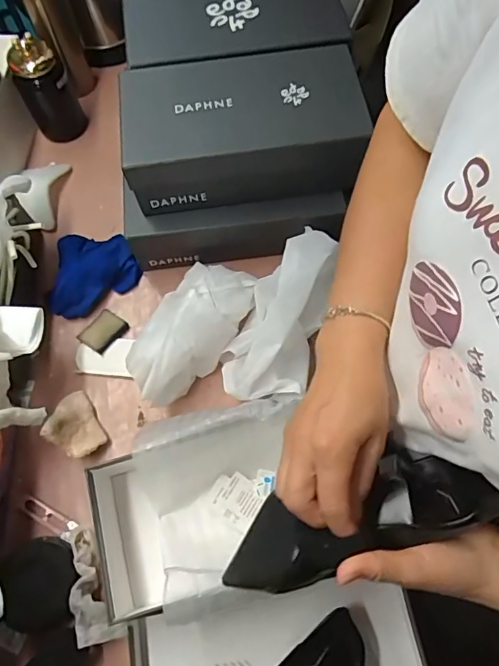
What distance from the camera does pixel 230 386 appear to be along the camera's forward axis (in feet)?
1.912

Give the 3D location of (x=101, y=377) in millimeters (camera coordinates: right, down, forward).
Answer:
(-201, 60, 653)

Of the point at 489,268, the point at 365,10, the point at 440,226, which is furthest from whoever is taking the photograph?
the point at 365,10

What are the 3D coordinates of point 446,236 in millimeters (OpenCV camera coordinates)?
(113, -56, 269)

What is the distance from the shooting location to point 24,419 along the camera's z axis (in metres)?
0.525

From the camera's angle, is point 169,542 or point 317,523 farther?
point 169,542

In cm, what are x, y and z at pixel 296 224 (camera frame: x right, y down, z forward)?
(6.4, -14.8, 63.9)

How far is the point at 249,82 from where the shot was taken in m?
0.584

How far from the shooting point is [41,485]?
2.005 feet

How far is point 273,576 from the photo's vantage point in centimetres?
37.3

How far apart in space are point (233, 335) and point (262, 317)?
4.7 centimetres

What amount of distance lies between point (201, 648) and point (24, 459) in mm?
331

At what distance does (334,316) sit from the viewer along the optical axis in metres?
0.371

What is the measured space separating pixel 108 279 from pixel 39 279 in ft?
0.430

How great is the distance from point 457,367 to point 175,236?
45.1 centimetres

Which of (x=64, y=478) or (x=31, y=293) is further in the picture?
(x=31, y=293)

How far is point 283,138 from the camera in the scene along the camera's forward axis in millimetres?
555

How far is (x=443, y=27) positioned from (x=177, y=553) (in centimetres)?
55.8

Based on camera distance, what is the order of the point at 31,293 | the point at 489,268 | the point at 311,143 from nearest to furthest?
the point at 489,268 → the point at 311,143 → the point at 31,293

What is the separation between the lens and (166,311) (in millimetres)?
628

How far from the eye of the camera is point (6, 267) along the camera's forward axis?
0.591 metres

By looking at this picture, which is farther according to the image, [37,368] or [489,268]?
[37,368]

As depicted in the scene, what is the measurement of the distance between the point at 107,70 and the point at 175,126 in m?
0.431
